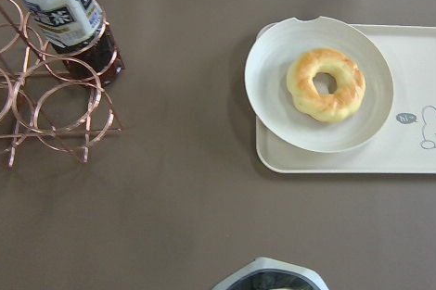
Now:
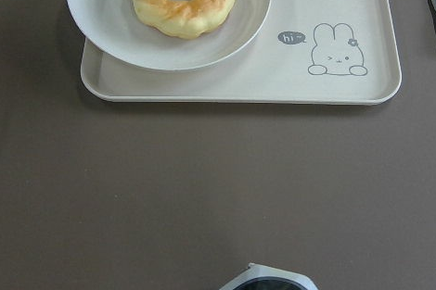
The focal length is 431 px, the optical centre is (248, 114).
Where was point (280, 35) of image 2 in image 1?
[397, 116]
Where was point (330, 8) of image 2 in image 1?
[432, 93]
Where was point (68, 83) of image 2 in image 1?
[245, 157]
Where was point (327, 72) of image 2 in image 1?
[435, 147]
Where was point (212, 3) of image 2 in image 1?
[352, 96]
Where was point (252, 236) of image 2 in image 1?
[395, 276]
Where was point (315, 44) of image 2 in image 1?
[424, 123]
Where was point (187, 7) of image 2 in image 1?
[335, 101]
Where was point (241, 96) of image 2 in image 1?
[375, 168]
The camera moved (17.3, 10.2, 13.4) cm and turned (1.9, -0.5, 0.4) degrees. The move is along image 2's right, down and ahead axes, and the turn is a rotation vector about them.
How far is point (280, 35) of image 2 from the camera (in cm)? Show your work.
In image 1: (397, 116)
Lens distortion: small
With the camera's turn undone = (397, 116) rotated by (-1.9, 0.5, -0.4) degrees = (401, 129)
Parallax in x = 401 - 280 = 121 px
Pixels from centre = 401 - 248 = 153 px
Depth = (focal length × move right - pixels from centre × move ahead) / parallax = (431 × 17.3 - 153 × 13.4) / 121 = (7456.3 - 2050.2) / 121 = 5406.1 / 121 = 44.7 cm
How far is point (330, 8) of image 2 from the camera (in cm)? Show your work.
In image 1: (432, 93)
Lens distortion: small
With the camera's turn undone = (432, 93) rotated by (-1.9, 0.5, -0.4) degrees = (436, 106)
Parallax in x = 436 - 330 = 106 px
Pixels from centre = 436 - 248 = 188 px
Depth = (focal length × move right - pixels from centre × move ahead) / parallax = (431 × 17.3 - 188 × 13.4) / 106 = (7456.3 - 2519.2) / 106 = 4937.1 / 106 = 46.6 cm
